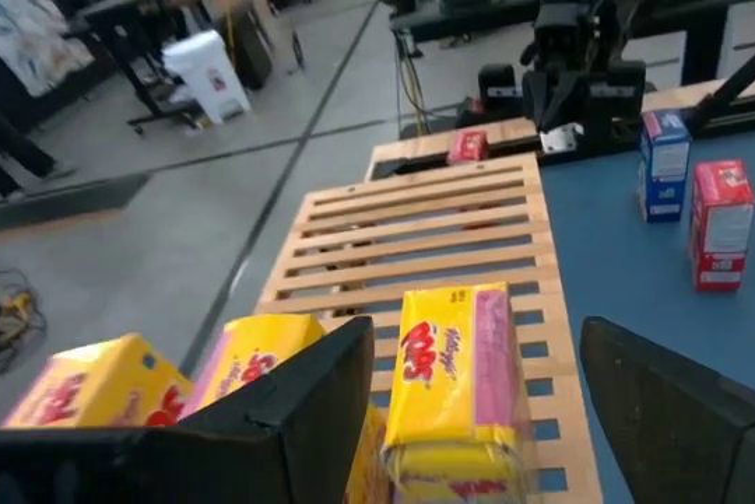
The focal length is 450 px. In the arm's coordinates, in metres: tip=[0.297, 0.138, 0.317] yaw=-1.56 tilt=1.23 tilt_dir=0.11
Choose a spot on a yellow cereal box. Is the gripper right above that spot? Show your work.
Yellow cereal box: at (108, 384)
Going straight down, the gripper lands at: (504, 411)
Error right in the image: about -0.165 m
Error up in the image: about 0.038 m
Image right, in the arm's axes = (cos(yaw), sin(yaw)) = (cos(-1.56), sin(-1.56)) = (0.011, -1.000)
Image up, in the arm's axes = (-sin(yaw), cos(yaw)) = (1.000, 0.011)
Move = error right * image right + error up * image up = -0.165 * (0.011, -1.000) + 0.038 * (1.000, 0.011) = (0.036, 0.165) m
New position = tip + move = (0.297, 0.138) + (0.036, 0.165) = (0.333, 0.303) m
Distance to move = sqrt(0.036^2 + 0.165^2) = 0.169 m
Lined up (within 0.02 m)? 0.169 >= 0.02, so no
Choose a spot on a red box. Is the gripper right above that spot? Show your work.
Red box: at (723, 200)
Going straight down, the gripper lands at: (504, 411)
Error right in the image: about 0.201 m
Error up in the image: about 0.275 m
Image right, in the arm's axes = (cos(yaw), sin(yaw)) = (cos(-1.56), sin(-1.56)) = (0.011, -1.000)
Image up, in the arm's axes = (-sin(yaw), cos(yaw)) = (1.000, 0.011)
Move = error right * image right + error up * image up = 0.201 * (0.011, -1.000) + 0.275 * (1.000, 0.011) = (0.277, -0.198) m
New position = tip + move = (0.297, 0.138) + (0.277, -0.198) = (0.574, -0.060) m
Distance to move = sqrt(0.277^2 + (-0.198)^2) = 0.340 m
Lined up (within 0.02 m)? 0.340 >= 0.02, so no
